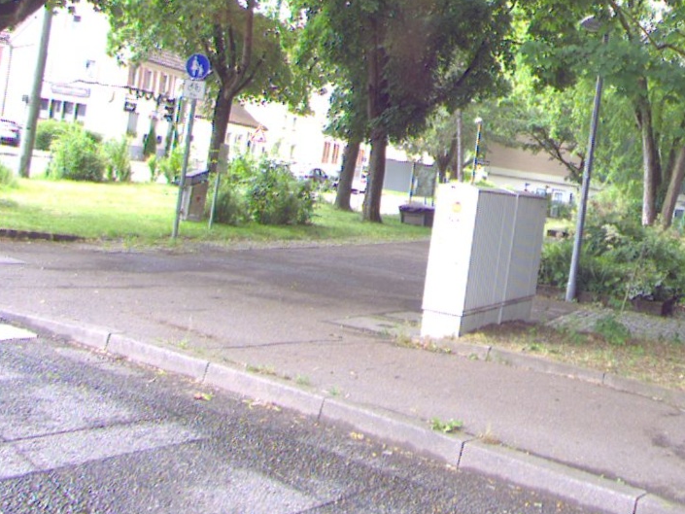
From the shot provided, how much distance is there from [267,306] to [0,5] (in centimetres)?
982

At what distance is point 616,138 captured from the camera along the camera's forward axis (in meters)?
44.1

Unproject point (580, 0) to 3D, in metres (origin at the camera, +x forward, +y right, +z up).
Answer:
(10.84, 2.78, 2.90)

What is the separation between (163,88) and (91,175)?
116 feet

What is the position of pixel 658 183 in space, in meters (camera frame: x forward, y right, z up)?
(41.14, 14.05, 3.08)

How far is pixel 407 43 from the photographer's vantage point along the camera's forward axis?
24937 mm

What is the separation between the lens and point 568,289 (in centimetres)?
1418

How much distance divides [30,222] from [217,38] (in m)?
17.4

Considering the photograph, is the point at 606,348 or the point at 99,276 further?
the point at 99,276

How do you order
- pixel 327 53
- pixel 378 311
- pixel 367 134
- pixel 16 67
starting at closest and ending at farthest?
pixel 378 311 < pixel 327 53 < pixel 367 134 < pixel 16 67

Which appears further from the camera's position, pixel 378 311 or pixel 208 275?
pixel 208 275

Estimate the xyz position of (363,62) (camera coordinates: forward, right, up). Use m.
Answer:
(27.27, 0.64, 5.30)

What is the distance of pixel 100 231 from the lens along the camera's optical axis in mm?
15280

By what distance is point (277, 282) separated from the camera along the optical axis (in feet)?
40.1

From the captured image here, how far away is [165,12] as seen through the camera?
28181mm

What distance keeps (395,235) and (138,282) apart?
1417 cm

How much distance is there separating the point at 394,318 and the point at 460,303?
1821 mm

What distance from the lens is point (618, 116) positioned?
133 feet

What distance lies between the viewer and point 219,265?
13450 mm

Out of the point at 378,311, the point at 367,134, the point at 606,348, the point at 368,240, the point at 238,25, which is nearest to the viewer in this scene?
the point at 606,348

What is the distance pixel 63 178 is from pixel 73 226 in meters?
16.3

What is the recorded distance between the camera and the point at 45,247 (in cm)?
1315

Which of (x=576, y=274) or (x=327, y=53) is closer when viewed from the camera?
(x=576, y=274)
